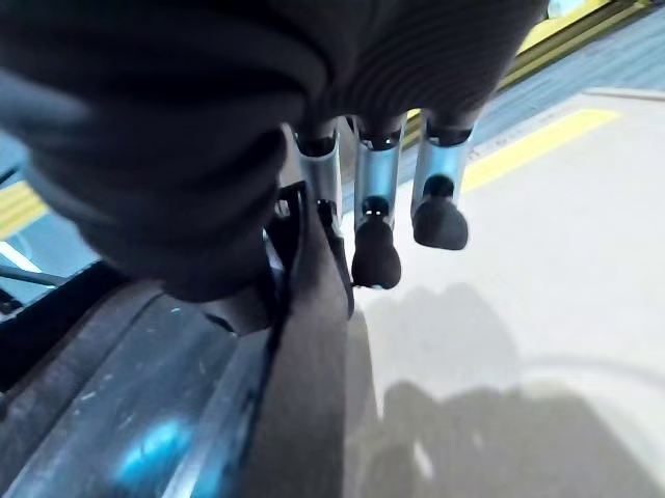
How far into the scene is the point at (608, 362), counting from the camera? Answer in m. 0.11 m.
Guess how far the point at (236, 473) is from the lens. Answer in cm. Close to 5 cm.
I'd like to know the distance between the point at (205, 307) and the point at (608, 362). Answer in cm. They're about 14 cm apart.
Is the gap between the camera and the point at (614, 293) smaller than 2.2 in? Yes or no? No
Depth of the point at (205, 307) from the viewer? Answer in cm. 8 cm or so.
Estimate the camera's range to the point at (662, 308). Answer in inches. I'd estimate 5 in.
